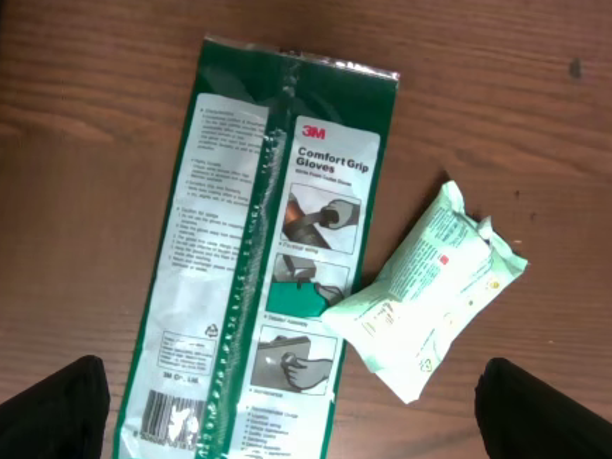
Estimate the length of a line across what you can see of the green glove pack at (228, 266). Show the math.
Physical size: about 12.6 cm
Edge pixels: (157, 253), (351, 291)
Size in the image = sqrt((351 - 157)^2 + (291 - 253)^2) = 198 px
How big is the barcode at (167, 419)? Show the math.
Physical size: about 3.4 cm
Edge pixels: (144, 414), (199, 427)
Size in the image = sqrt((199 - 144)^2 + (427 - 414)^2) = 57 px
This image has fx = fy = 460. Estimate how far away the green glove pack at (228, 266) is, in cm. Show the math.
Distance = focal length * physical size / size in the image = 460 * 12.6 / 198 = 29.3 cm
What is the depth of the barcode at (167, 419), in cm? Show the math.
Distance = focal length * physical size / size in the image = 460 * 3.4 / 57 = 27.4 cm
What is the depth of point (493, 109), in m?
0.332
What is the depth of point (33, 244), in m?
0.293
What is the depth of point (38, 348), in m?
0.288
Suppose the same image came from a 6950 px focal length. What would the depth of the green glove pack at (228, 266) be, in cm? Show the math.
Distance = focal length * physical size / size in the image = 6950 * 12.6 / 198 = 442.3 cm
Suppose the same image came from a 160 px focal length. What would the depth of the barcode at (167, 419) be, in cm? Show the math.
Distance = focal length * physical size / size in the image = 160 * 3.4 / 57 = 9.5 cm
